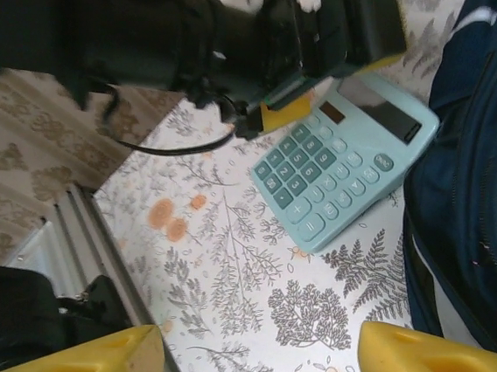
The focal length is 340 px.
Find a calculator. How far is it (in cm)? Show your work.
Pixel: (350, 153)
Endpoints: (282, 223), (404, 92)
Size in the image = sqrt((404 - 282)**2 + (223 - 92)**2) = 179 px
True size ~ 14.4 cm
Depth = focal length * true size / size in the image = 340 * 14.4 / 179 = 27.4 cm
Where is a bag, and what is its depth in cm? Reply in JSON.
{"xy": [468, 189], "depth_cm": 16.4}
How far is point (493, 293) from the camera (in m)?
0.144
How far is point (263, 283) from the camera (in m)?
0.298
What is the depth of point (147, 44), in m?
0.168
